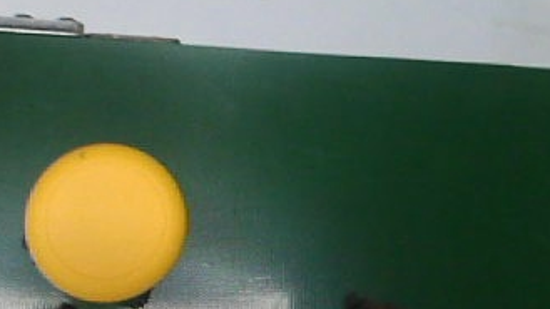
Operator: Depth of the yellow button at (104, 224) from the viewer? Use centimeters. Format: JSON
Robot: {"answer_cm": 18.8}
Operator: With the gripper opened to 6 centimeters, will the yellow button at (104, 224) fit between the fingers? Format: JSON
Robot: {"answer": true}
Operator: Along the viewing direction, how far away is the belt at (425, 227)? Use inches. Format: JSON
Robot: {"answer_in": 11.1}
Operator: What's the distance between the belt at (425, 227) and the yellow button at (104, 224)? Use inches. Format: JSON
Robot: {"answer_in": 5.4}
